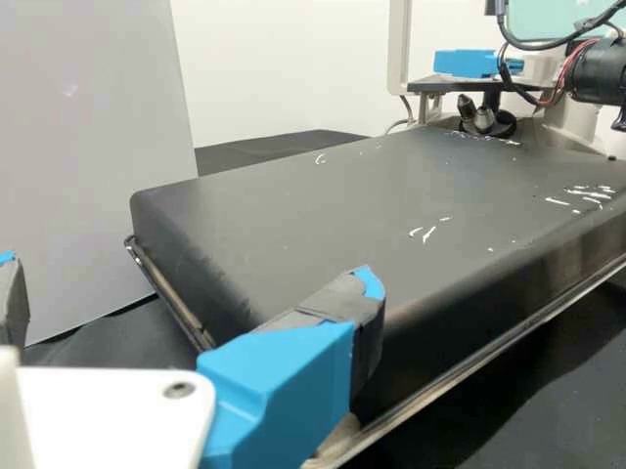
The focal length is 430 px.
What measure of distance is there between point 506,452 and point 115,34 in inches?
14.38

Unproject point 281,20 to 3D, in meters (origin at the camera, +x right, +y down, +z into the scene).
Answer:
(-0.082, -0.597, 1.219)

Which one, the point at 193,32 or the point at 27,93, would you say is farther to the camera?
the point at 193,32

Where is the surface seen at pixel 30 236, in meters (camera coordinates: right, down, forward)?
(-0.201, 0.001, 0.319)

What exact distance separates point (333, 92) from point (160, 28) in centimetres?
100.0

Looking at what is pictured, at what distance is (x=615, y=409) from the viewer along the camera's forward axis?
0.745 ft

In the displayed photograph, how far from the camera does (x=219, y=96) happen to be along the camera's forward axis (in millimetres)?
1187

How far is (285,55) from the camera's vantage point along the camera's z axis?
4.104 feet

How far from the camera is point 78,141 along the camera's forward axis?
0.325 m

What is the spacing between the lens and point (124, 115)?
0.342 metres

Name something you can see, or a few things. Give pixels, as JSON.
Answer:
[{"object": "black slab", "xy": [391, 216]}]

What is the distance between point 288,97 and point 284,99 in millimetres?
14

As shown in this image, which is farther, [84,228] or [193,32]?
[193,32]

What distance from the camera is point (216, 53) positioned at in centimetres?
114.8

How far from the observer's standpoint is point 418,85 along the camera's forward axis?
0.578 meters

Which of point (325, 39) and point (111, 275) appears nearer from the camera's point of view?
point (111, 275)

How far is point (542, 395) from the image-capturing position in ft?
0.777

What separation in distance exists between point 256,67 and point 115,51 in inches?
37.37
